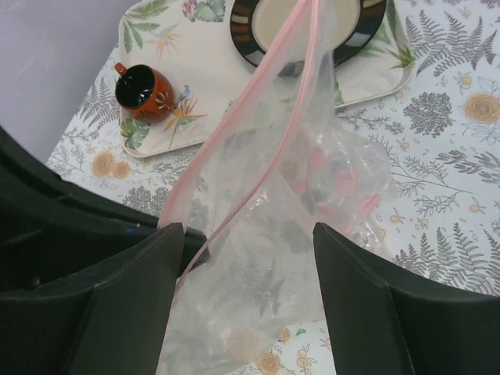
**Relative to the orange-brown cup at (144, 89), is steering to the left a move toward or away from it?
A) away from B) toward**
B)

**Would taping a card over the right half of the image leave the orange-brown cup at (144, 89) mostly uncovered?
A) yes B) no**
A)

